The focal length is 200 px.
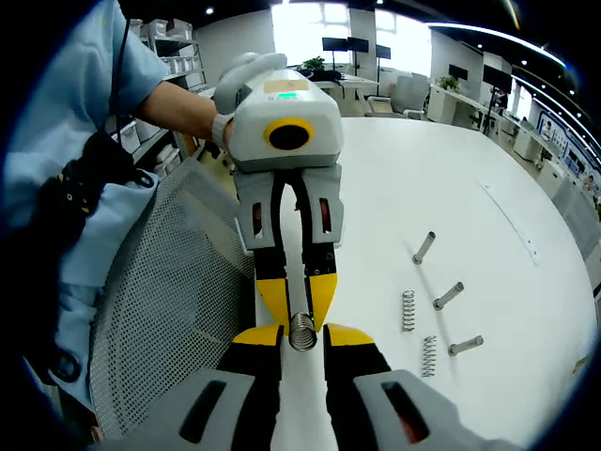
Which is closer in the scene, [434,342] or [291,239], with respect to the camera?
[434,342]

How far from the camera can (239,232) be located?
14.2 centimetres

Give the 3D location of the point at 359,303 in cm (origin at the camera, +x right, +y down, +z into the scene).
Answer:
(6.9, 9.0, 23.3)

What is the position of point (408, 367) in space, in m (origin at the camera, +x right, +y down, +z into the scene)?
(0.122, 0.160, 0.168)

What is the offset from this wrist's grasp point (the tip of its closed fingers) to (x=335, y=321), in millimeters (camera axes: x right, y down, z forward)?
(34, 47, 94)

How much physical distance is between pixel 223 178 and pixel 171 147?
2.294 feet

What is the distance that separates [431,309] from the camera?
21.0 cm

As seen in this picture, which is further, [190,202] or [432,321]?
[190,202]

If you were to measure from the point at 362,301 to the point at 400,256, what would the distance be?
95 millimetres

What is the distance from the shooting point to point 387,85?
131.14 inches

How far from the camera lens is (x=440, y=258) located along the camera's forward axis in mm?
257

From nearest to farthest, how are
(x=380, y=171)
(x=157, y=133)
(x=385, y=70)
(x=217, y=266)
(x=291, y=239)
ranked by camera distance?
(x=217, y=266) < (x=291, y=239) < (x=380, y=171) < (x=157, y=133) < (x=385, y=70)

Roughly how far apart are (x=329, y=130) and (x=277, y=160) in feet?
0.139

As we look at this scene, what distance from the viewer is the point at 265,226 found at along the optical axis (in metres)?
0.142

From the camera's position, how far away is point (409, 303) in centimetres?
22.1

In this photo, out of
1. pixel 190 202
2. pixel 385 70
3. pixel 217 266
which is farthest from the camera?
pixel 385 70

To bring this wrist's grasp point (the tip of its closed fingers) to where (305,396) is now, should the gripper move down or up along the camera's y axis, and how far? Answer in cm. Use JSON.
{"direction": "down", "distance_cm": 12.0}

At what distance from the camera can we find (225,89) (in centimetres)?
9.0

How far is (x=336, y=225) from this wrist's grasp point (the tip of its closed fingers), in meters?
0.072

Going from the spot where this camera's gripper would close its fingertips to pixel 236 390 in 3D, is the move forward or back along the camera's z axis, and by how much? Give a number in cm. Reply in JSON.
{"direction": "back", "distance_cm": 8.1}

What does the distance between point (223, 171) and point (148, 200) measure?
1995mm

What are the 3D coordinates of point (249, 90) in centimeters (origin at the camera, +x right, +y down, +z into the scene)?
(-3.3, -8.5, 9.3)

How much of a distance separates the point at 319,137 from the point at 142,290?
21.9cm

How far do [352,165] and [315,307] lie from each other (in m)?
0.377

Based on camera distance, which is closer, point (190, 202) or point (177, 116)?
point (177, 116)

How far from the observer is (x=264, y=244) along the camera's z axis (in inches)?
5.47

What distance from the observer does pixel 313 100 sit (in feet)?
0.284
